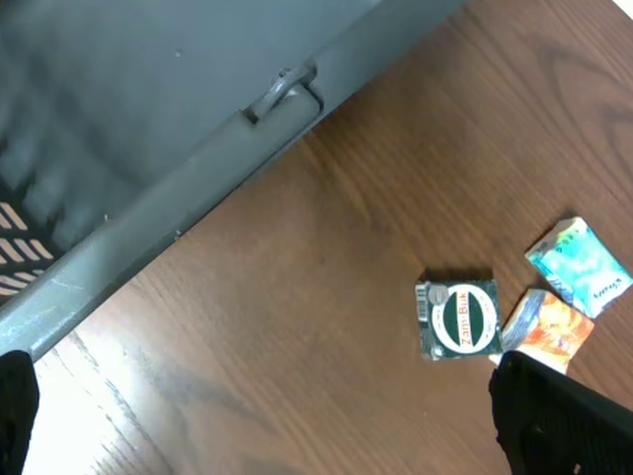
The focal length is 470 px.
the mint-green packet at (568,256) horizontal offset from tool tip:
25.8 centimeters to the right.
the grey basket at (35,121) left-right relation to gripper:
Left.
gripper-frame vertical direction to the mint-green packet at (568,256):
Down.
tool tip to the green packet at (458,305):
33.5 centimeters.
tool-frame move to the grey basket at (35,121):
18.8 centimeters to the left, 3.0 centimeters down, 31.4 centimeters forward.
